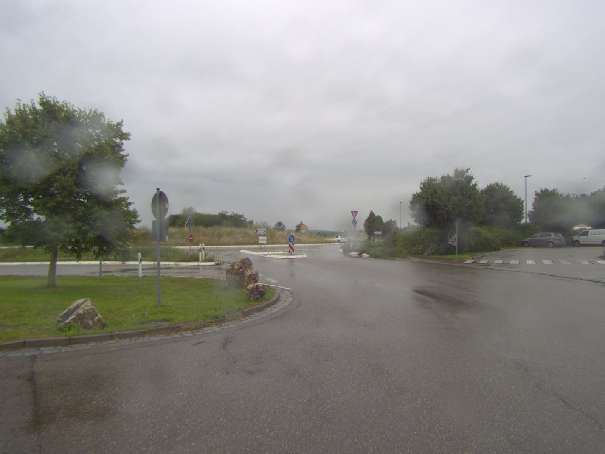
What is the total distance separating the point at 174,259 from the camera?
24.4 m

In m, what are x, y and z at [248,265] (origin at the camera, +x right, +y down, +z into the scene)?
(-1.71, 1.16, 11.77)

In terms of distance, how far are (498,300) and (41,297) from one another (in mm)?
10435

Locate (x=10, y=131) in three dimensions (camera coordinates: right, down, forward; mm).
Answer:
(-7707, -2427, 9703)

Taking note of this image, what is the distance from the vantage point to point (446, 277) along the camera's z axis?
13.1m

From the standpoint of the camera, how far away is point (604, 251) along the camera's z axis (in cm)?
2181

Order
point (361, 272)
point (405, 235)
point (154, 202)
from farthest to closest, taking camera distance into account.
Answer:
point (405, 235), point (361, 272), point (154, 202)

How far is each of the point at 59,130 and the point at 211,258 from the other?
538 inches

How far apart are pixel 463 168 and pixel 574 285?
1946 centimetres

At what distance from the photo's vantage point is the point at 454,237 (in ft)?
97.8

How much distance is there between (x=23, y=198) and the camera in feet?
35.0

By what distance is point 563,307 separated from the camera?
7942mm

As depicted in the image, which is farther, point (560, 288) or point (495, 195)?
point (495, 195)

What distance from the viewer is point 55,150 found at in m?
11.3

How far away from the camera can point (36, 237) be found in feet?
39.1

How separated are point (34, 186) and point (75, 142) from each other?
6.41ft

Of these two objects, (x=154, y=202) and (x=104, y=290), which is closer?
(x=154, y=202)

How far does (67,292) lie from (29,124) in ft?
16.0

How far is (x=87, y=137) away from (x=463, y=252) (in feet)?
79.3

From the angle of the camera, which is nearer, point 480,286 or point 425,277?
point 480,286

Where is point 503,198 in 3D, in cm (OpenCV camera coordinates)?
(2377, -325, 4454)

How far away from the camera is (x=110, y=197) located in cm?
1289

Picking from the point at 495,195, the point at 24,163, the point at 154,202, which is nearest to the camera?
the point at 154,202
